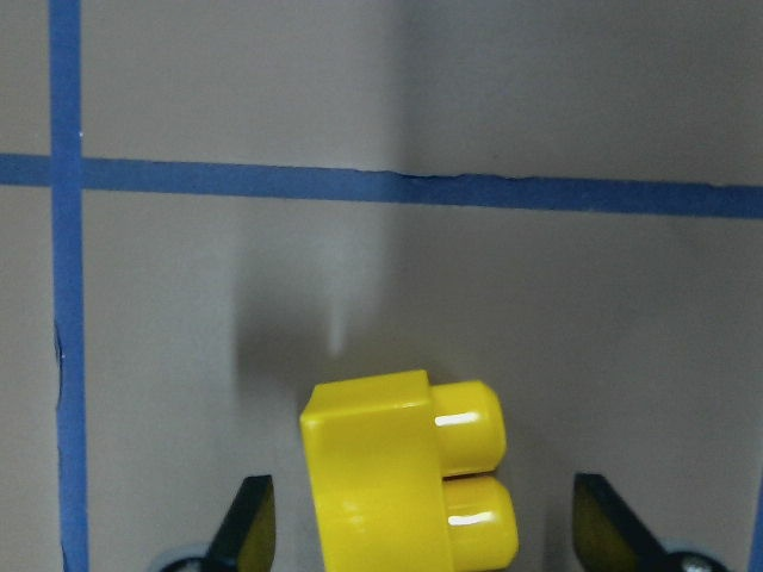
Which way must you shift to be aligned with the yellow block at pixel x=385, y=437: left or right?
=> Left.
